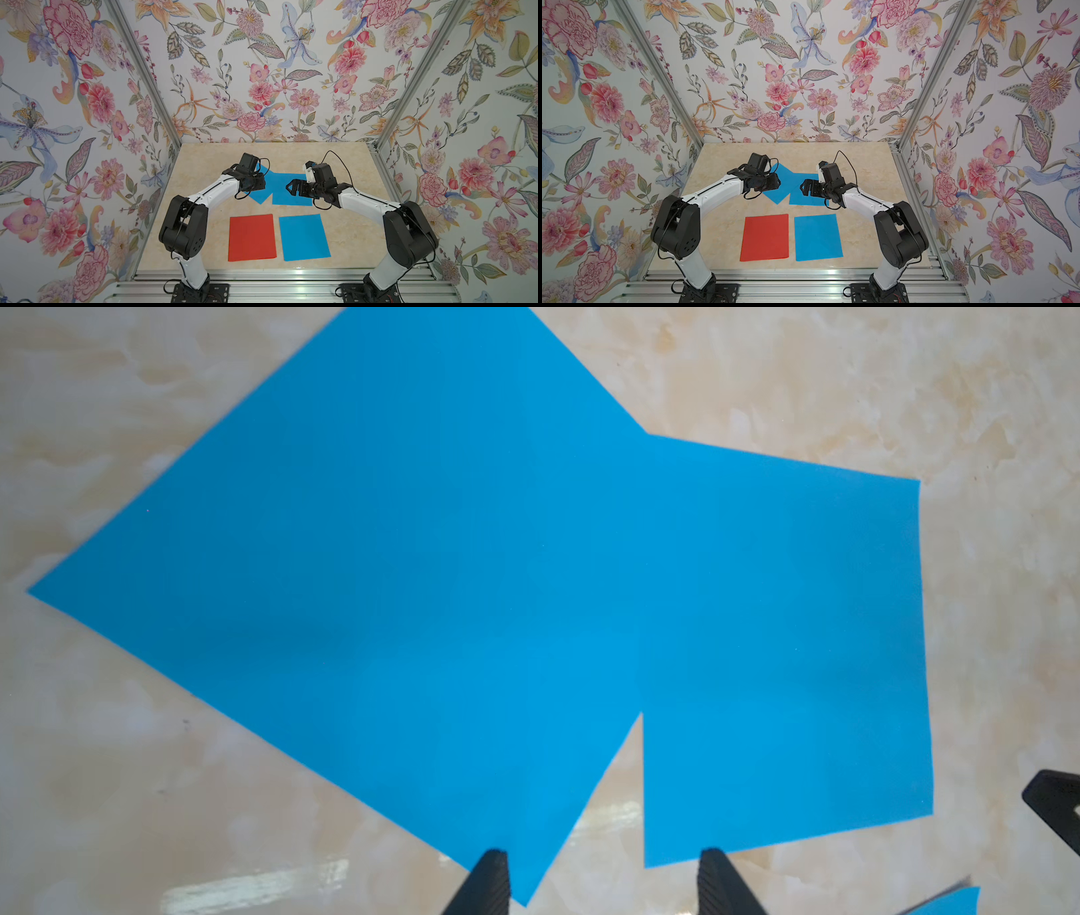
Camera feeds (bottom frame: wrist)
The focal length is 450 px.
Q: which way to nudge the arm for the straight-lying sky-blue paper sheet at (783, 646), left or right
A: Right
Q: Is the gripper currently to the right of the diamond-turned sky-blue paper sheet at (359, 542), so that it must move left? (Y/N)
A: Y
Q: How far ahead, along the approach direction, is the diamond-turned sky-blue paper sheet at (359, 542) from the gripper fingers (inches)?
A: Roughly 4.0 in
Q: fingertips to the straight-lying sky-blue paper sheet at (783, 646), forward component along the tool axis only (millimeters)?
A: Roughly 143 mm
